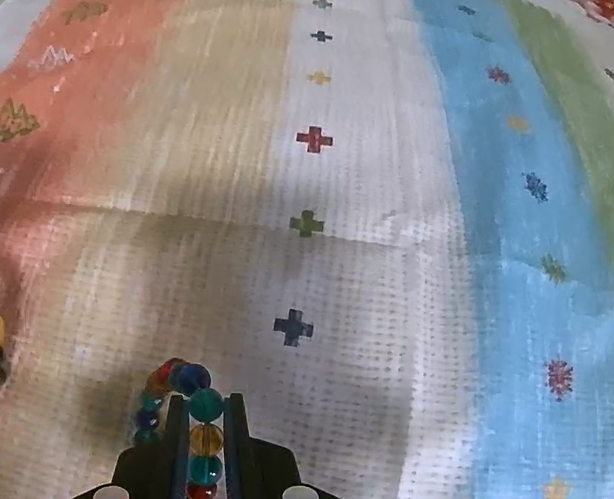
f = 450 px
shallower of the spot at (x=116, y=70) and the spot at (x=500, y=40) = the spot at (x=116, y=70)
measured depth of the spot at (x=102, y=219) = 20.5 centimetres
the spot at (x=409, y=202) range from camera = 23.3 centimetres
